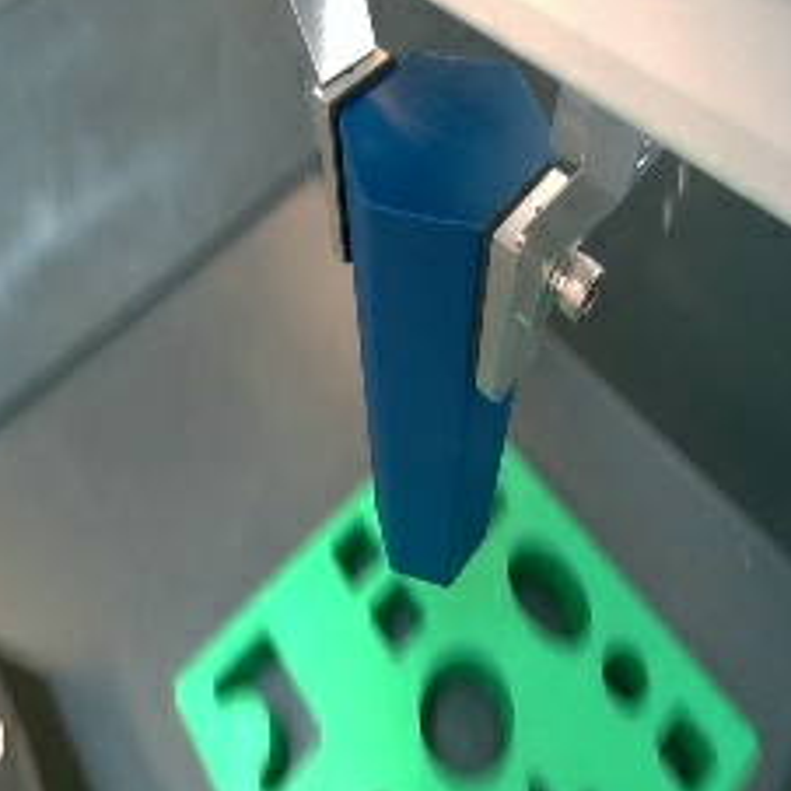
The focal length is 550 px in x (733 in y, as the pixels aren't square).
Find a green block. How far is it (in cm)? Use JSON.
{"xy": [607, 733], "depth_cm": 29.5}
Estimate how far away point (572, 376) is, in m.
0.451
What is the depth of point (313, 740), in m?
0.339
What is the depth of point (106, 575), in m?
0.394
